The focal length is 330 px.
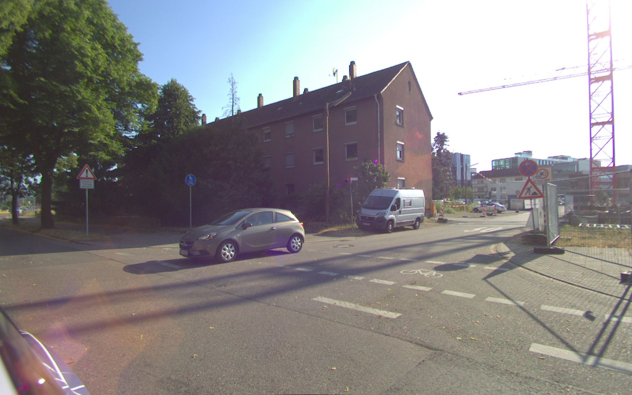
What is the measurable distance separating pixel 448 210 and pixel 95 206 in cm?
4676

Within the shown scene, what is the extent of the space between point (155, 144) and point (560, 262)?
2745 centimetres

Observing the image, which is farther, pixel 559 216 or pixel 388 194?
pixel 388 194

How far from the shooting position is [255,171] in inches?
871

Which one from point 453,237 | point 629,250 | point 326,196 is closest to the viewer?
point 629,250

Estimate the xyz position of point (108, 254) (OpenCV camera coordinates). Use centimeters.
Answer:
(-637, 178, 1034)

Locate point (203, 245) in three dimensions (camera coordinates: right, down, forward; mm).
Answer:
(-2795, 1232, 8572)

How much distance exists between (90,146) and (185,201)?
729cm

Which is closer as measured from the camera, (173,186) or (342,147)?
(173,186)

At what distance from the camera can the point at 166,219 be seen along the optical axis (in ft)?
71.6

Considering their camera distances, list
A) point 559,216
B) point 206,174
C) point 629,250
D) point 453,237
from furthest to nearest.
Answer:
point 206,174 > point 453,237 > point 559,216 > point 629,250

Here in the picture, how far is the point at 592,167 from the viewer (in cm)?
3363

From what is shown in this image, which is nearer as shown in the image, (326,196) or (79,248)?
(79,248)

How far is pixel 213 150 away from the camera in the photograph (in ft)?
66.6

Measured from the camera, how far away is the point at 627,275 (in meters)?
6.35

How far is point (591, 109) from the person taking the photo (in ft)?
111

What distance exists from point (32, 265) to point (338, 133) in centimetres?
2139

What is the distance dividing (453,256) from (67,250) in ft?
42.0

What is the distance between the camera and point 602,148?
109 ft

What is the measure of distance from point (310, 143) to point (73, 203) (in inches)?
1391

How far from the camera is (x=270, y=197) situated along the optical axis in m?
23.2

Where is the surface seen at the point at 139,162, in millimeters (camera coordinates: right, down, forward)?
(-14370, -2754, 27476)

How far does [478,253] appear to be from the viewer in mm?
9719
